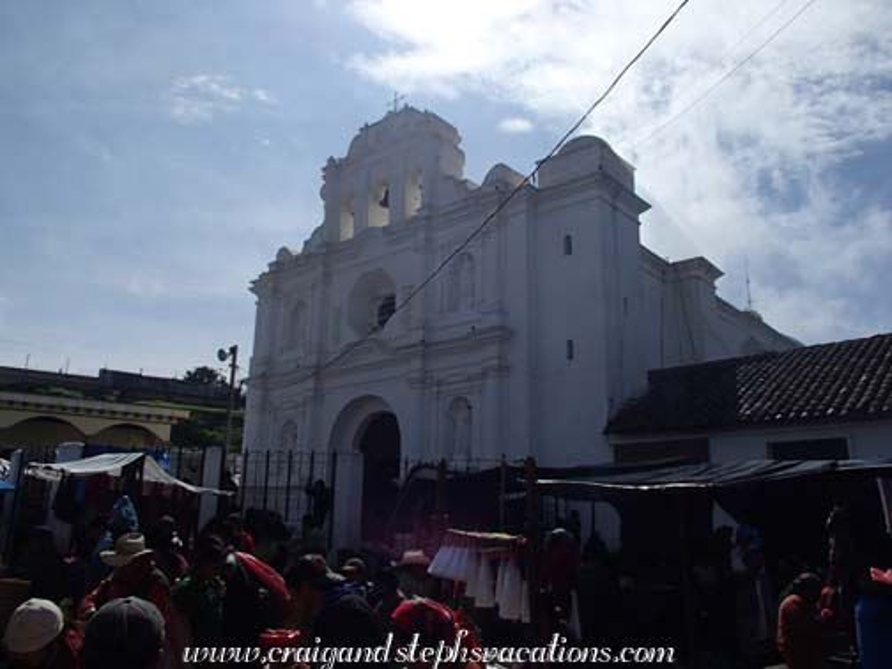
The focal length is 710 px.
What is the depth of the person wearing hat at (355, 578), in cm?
609.4
